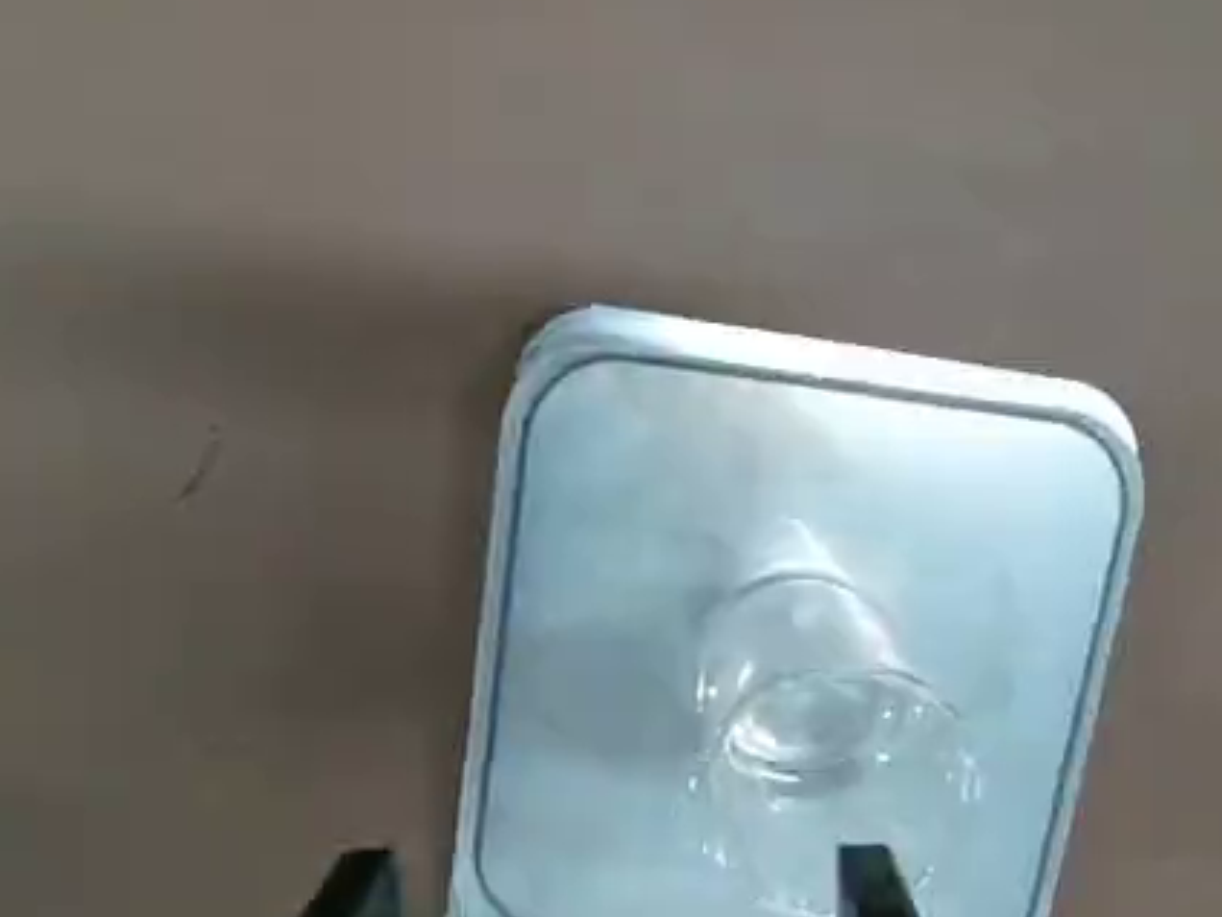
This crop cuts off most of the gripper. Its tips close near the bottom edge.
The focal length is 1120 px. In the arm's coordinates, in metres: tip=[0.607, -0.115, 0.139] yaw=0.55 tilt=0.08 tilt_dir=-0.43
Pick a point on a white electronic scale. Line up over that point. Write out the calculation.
White electronic scale: pixel (796, 687)
Where the gripper would land: (631, 653)
Offset right in the picture ≈ 0.037 m
Offset up in the picture ≈ -0.009 m
Picture right, in the arm's axes = (cos(yaw), sin(yaw)) = (cos(0.55), sin(0.55)) = (0.853, 0.523)
Picture up, in the arm's axes = (-sin(yaw), cos(yaw)) = (-0.523, 0.853)
Move = offset right * picture right + offset up * picture up = 0.037 * (0.853, 0.523) + (-0.009) * (-0.523, 0.853) = (0.036, 0.012) m
Target = tip + move = (0.607, -0.115) + (0.036, 0.012) = (0.643, -0.103) m
Length of the move = sqrt(0.036^2 + 0.012^2) = 0.038 m
Lined up before moving (within 0.02 m)? 0.038 >= 0.02, so no
